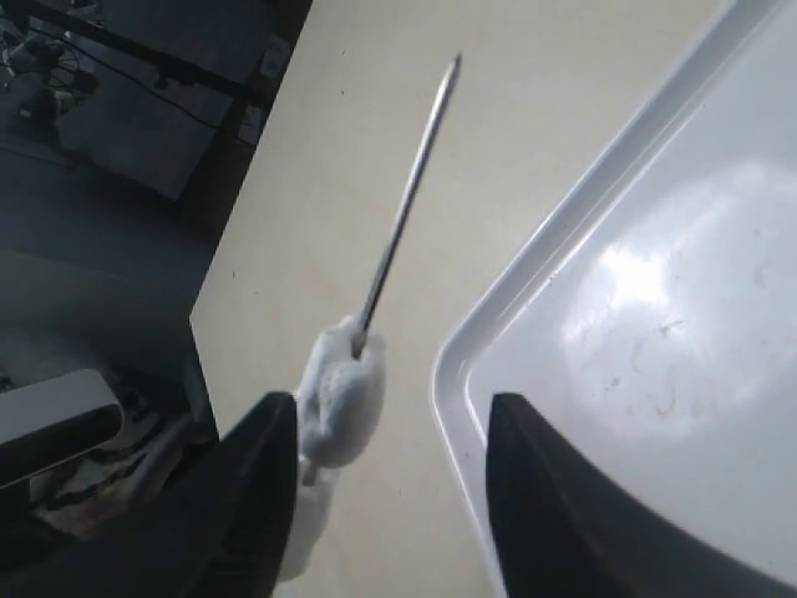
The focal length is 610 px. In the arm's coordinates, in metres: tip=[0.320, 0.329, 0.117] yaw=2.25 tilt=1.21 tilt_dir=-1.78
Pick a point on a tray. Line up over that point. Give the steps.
Tray: pixel (640, 318)
Spot straight below the gripper: (773, 487)
Offset right in the picture ≈ -0.035 m
Offset up in the picture ≈ 0.065 m
Picture right, in the arm's axes = (cos(yaw), sin(yaw)) = (cos(2.25), sin(2.25)) = (-0.628, 0.778)
Picture up, in the arm's axes = (-sin(yaw), cos(yaw)) = (-0.778, -0.628)
Move = offset right × picture right + offset up × picture up = -0.035 × (-0.628, 0.778) + 0.065 × (-0.778, -0.628) = (-0.029, -0.068) m
Target = tip + move = (0.320, 0.329) + (-0.029, -0.068) = (0.291, 0.261) m
Distance to move = √((-0.029)² + (-0.068)²) = 0.074 m
Lined up already (within 0.02 m)? 0.074 ≥ 0.02, so no
